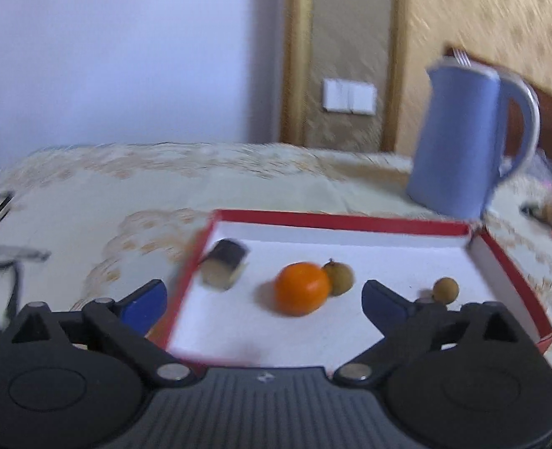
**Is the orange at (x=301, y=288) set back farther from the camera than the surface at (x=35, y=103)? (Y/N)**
N

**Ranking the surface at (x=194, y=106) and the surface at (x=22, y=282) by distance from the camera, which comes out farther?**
the surface at (x=194, y=106)

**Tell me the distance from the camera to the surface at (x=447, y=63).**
about 35.9 cm

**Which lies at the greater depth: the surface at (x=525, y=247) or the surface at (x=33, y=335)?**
the surface at (x=525, y=247)

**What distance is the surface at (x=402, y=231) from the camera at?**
about 33.1 cm

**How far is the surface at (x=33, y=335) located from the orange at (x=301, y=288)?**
about 18.8 cm

